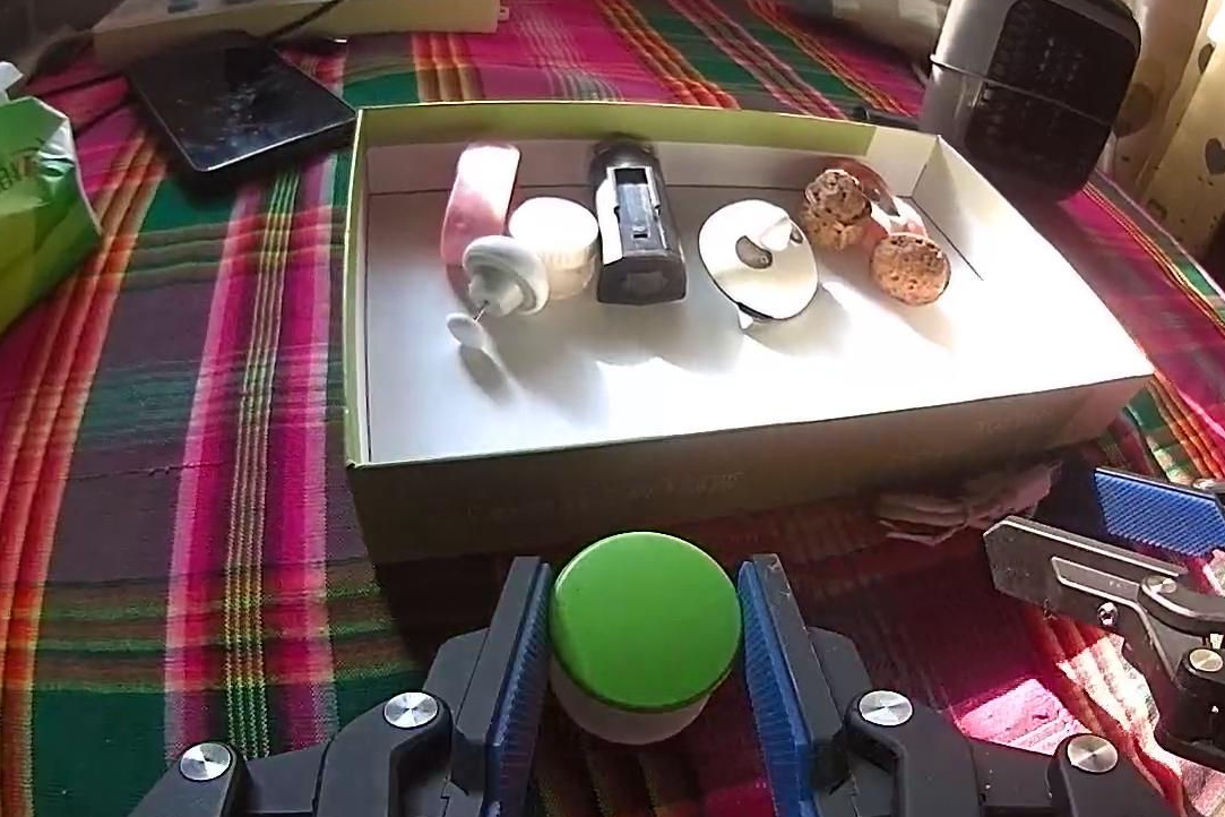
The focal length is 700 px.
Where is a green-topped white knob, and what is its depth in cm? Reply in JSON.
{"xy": [645, 653], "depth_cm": 9.7}
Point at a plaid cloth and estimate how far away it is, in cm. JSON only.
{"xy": [78, 534], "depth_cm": 12.5}
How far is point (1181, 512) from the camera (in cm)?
14.9
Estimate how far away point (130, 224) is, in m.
0.197
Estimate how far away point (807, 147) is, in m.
0.261
